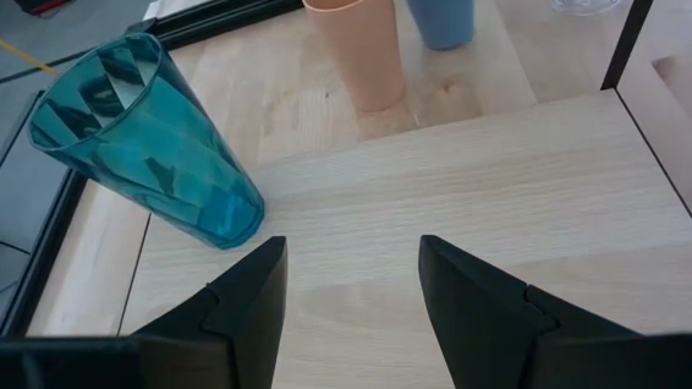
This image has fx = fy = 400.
Scanning the image like a line of English text, which would you come to first, the teal tumbler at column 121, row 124 or the orange cup?
a: the orange cup b: the teal tumbler
Answer: b
For which would a laser rangefinder at the camera measure a shorter light flight time: the teal tumbler or the orange cup?
a: the teal tumbler b: the orange cup
Answer: a
Suppose scene points in front of the lens get negative z values. Which object's z is the minimum of the two, the teal tumbler or the orange cup?
a: the orange cup b: the teal tumbler
Answer: a
For an observer opposite the camera and looking at it, does the orange cup appear to the right of the teal tumbler?
a: yes b: no
Answer: b
